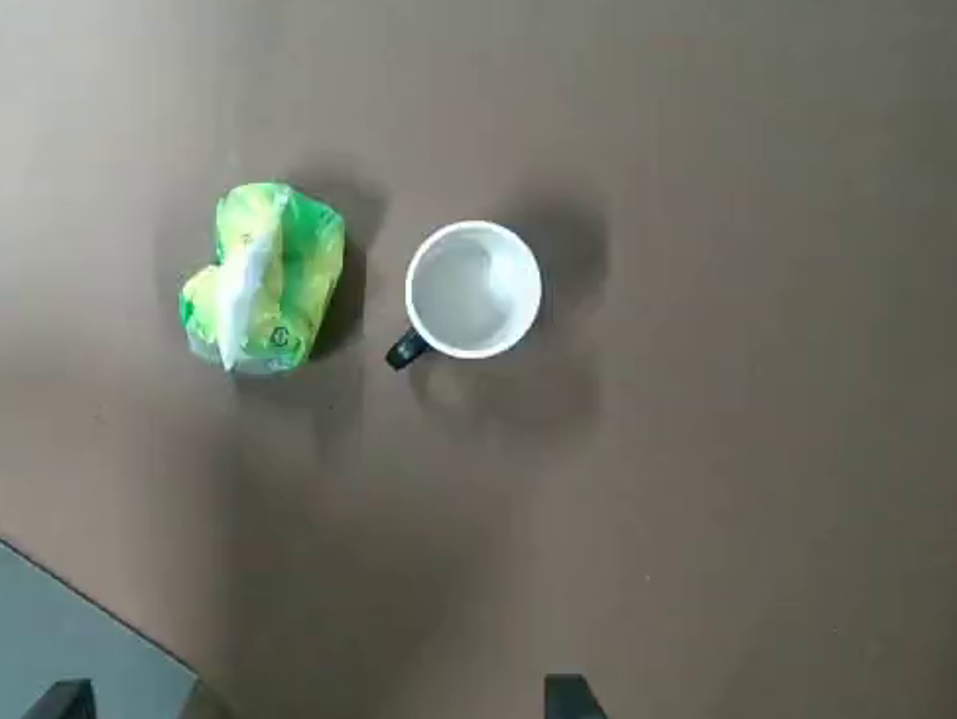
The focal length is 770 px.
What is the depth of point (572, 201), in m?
0.61
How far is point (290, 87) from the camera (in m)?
0.60
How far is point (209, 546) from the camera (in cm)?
64.1
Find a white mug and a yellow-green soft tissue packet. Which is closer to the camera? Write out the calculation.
White mug: at (473, 280), depth: about 61.2 cm
Yellow-green soft tissue packet: at (255, 306), depth: about 53.9 cm
Depths: 53.9 < 61.2
Closer: yellow-green soft tissue packet
